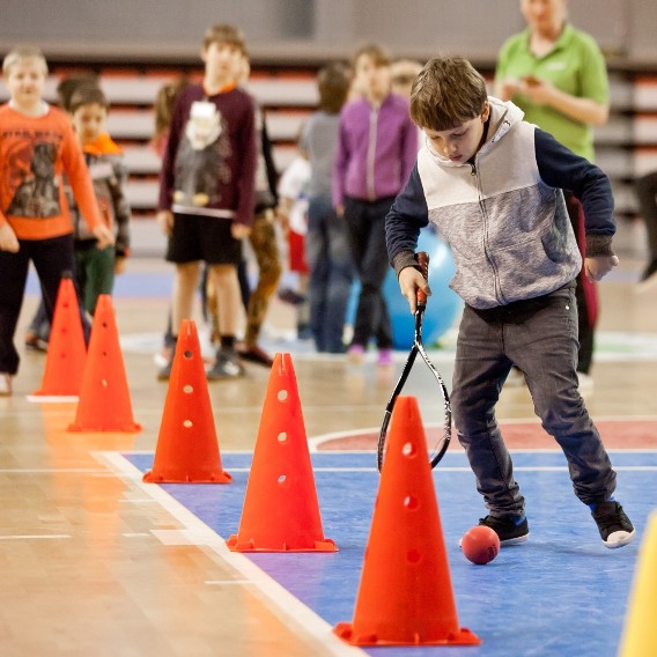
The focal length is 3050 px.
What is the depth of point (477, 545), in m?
9.165
